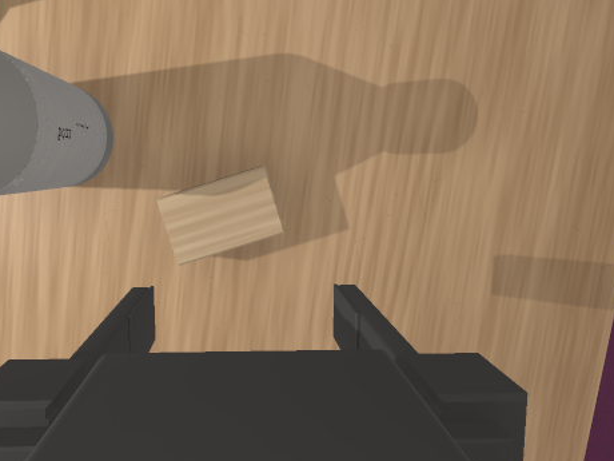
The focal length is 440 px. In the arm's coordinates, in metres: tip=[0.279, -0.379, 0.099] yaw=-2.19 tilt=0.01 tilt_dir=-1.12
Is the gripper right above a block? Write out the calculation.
Block: pixel (220, 215)
Where the gripper would land: (242, 241)
Offset right in the picture ≈ -0.013 m
Offset up in the picture ≈ 0.022 m
Picture right, in the arm's axes = (cos(yaw), sin(yaw)) = (cos(-2.19), sin(-2.19)) = (-0.580, -0.814)
Picture up, in the arm's axes = (-sin(yaw), cos(yaw)) = (0.814, -0.580)
Move = offset right * picture right + offset up * picture up = -0.013 * (-0.580, -0.814) + 0.022 * (0.814, -0.580) = (0.025, -0.002) m
Goal = tip + move = (0.279, -0.379) + (0.025, -0.002) = (0.304, -0.381) m
Distance to move = sqrt(0.025^2 + (-0.002)^2) = 0.025 m
Lined up (within 0.02 m)? 0.025 >= 0.02, so no
